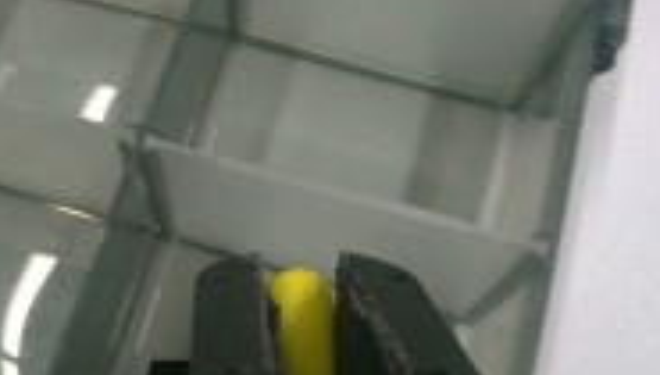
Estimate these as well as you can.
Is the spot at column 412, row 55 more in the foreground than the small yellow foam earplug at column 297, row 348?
no
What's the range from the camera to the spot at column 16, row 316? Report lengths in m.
Looks like 0.145 m.
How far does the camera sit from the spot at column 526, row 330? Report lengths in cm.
11.6 cm or so.
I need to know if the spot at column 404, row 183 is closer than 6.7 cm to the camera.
no
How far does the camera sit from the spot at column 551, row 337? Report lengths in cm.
I'd say 15.3 cm.
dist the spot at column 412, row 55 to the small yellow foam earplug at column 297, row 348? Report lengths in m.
0.091 m or so.
